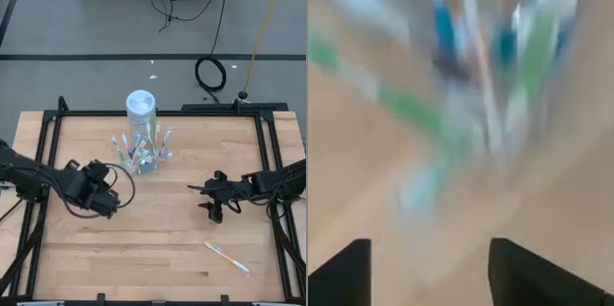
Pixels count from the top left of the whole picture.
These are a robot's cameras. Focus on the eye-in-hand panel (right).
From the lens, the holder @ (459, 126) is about 34.7 cm away.
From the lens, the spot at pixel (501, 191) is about 32.6 cm away.
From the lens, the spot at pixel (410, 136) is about 35.2 cm away.
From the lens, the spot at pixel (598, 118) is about 33.0 cm away.
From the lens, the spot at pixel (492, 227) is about 32.0 cm away.
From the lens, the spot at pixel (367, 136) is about 35.9 cm away.
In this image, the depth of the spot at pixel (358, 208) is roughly 34.2 cm.
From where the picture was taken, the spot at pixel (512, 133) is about 33.8 cm away.
